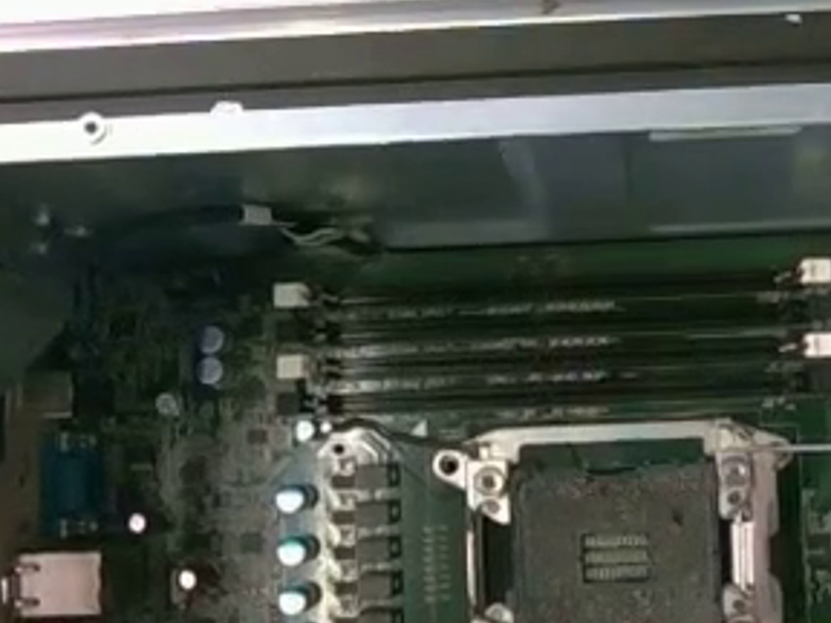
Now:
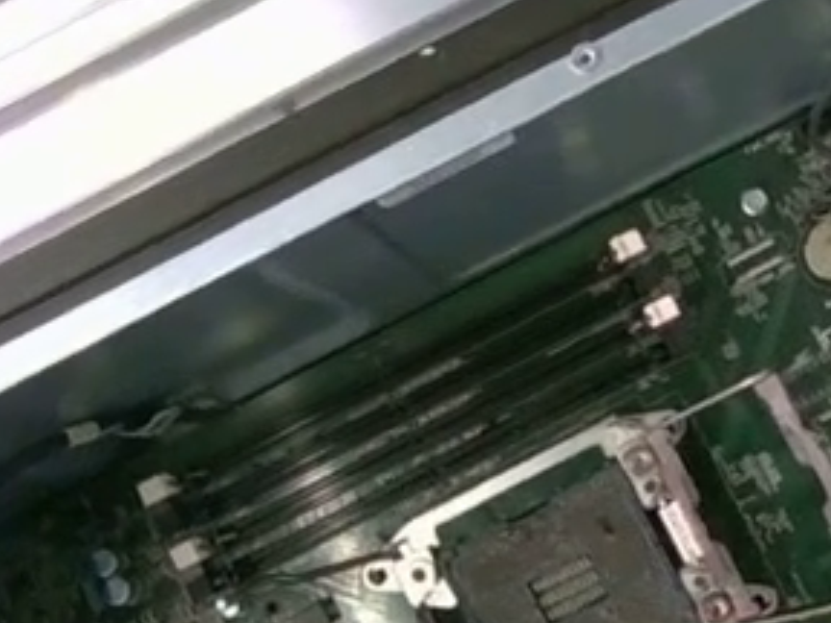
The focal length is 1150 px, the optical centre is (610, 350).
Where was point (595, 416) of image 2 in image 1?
[711, 412]
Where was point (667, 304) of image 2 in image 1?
[829, 341]
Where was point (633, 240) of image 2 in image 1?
[824, 269]
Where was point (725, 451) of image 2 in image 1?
[816, 498]
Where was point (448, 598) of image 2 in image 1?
[504, 514]
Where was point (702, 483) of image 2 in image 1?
[784, 517]
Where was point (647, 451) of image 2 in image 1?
[747, 466]
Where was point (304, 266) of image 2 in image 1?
[549, 160]
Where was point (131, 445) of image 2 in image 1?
[282, 245]
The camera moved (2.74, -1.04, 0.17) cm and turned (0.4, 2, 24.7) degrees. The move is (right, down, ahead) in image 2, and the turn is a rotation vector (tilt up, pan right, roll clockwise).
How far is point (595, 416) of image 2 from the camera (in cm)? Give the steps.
In image 1: (711, 412)
Lens distortion: small
Corrected for the turn = (711, 412) rotated by (-0.4, -2, -24.7) degrees = (690, 380)
Shift in x = 690 - 595 = 95 px
Pixels from centre = 690 - 610 = 80 px
Depth = (focal length * move right - pixels from centre * move ahead) / shift = (1150 * 2.74 - 80 * 0.17) / 95 = (3151 - 13.6) / 95 = 3137.4 / 95 = 33.0 cm
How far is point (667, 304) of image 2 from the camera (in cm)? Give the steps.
In image 1: (829, 341)
Lens distortion: small
Corrected for the turn = (829, 341) rotated by (-0.4, -2, -24.7) degrees = (767, 267)
Shift in x = 767 - 667 = 100 px
Pixels from centre = 767 - 610 = 157 px
Depth = (focal length * move right - pixels from centre * move ahead) / shift = (1150 * 2.74 - 157 * 0.17) / 100 = (3151 - 26.69) / 100 = 3124.31 / 100 = 31.2 cm
